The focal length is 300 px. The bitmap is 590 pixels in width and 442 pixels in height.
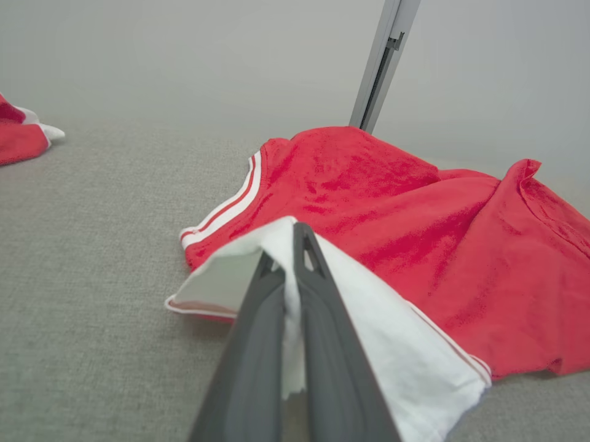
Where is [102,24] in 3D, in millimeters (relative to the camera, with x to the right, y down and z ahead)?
(-365, -374, 545)

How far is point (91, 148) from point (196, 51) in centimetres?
38.6

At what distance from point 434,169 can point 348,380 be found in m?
0.314

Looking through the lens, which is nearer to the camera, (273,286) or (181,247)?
(273,286)

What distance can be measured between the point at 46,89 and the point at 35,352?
2.293ft

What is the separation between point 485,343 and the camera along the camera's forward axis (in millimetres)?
189

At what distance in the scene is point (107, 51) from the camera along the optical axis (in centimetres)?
57.5

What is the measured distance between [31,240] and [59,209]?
3.5 cm

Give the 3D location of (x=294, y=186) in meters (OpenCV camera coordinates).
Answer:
(-0.001, -0.032, 0.280)

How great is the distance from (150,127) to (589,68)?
0.941m

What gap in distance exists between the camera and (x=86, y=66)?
23.20 inches

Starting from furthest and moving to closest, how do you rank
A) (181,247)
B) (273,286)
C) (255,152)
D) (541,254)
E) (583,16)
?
(583,16) → (255,152) → (541,254) → (181,247) → (273,286)

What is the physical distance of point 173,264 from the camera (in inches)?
7.95

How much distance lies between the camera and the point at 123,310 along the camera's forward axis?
17.2 cm

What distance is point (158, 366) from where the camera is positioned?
0.507 feet

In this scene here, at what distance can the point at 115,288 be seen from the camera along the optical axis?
0.182m

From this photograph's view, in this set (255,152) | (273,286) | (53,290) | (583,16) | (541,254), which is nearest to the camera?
(273,286)

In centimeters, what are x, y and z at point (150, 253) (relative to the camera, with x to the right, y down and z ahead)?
(-9.9, 2.3, 20.6)

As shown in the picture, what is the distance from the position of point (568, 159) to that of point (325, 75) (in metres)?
0.738

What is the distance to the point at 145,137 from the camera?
34.8 centimetres

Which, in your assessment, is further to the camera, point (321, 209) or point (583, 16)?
point (583, 16)

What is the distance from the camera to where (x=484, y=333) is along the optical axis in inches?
7.70

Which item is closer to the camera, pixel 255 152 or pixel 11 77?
pixel 255 152
